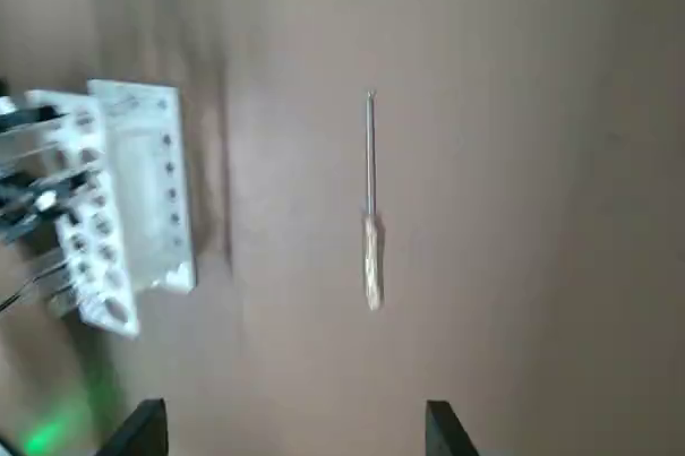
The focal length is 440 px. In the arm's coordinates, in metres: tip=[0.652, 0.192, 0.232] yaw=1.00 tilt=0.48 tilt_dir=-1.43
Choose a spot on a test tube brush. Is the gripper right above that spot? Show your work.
Test tube brush: at (370, 212)
Going straight down, the gripper lands at: (422, 204)
Offset right in the image ≈ -0.044 m
Offset up in the image ≈ -0.011 m
Image right, in the arm's axes = (cos(yaw), sin(yaw)) = (cos(1.00), sin(1.00)) = (0.540, 0.841)
Image up, in the arm's axes = (-sin(yaw), cos(yaw)) = (-0.841, 0.540)
Move = offset right · image right + offset up · image up = -0.044 · (0.540, 0.841) + (-0.011) · (-0.841, 0.540) = (-0.015, -0.043) m
Goal = tip + move = (0.652, 0.192) + (-0.015, -0.043) = (0.637, 0.149) m
Distance to move = √((-0.015)² + (-0.043)²) = 0.046 m
Lined up (within 0.02 m)? 0.046 ≥ 0.02, so no
